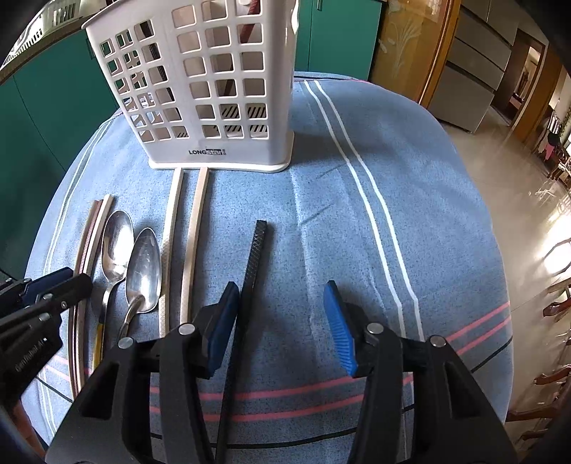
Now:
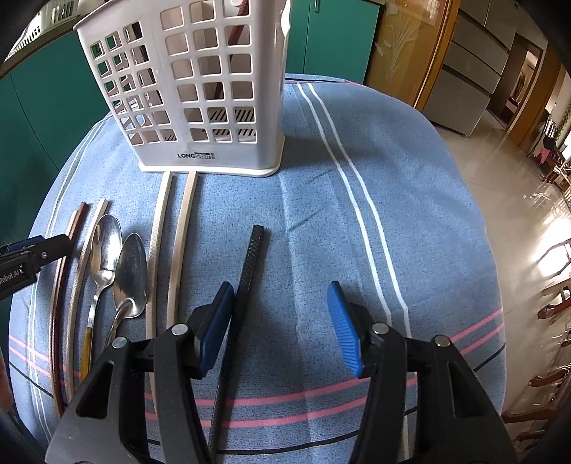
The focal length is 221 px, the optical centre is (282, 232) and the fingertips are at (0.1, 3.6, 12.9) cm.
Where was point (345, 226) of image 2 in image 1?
[355, 219]
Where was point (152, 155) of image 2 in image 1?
[162, 152]
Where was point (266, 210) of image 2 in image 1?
[278, 205]
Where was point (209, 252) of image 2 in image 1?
[222, 246]
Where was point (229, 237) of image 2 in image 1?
[242, 231]
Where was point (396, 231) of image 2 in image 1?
[405, 225]
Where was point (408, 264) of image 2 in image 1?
[417, 256]
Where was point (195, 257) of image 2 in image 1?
[208, 251]
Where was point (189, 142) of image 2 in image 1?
[201, 139]
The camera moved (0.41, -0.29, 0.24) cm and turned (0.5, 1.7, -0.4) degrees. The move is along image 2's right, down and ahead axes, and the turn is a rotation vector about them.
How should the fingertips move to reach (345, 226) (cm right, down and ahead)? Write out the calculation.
In image 1: (355, 219)
Lens distortion: small
With the camera's turn undone = (355, 219) rotated by (-0.5, -1.7, 0.4) degrees = (348, 222)
Shift in y = 222 − 226 = -4 px, too small to triangulate
Depth ≈ 15.2 cm
Right of the camera ≈ 4.5 cm
Down from the camera ≈ -0.4 cm
From the fingertips = (right, down, depth) − fingertips = (4.5, -0.4, 15.2) − (0.1, 3.6, 12.9) = (4.4, -4.0, 2.3) cm
Would closing now pinch that exact spot? no
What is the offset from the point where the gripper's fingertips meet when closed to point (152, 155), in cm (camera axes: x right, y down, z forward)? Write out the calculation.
In image 1: (162, 152)
Lens distortion: too large to triangulate
Depth ≈ 15.9 cm
Right of the camera ≈ -11.3 cm
Down from the camera ≈ -6.6 cm
From the fingertips = (right, down, depth) − fingertips = (-11.3, -6.6, 15.9) − (0.1, 3.6, 12.9) = (-11.4, -10.2, 3.0) cm
Would closing now pinch that exact spot? no
